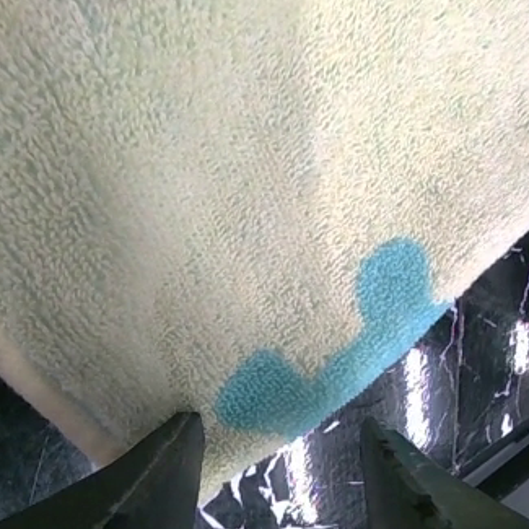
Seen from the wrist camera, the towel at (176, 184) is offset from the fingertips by 20 millimetres to the left.
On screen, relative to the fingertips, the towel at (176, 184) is higher.
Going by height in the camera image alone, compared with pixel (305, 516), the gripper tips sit higher.
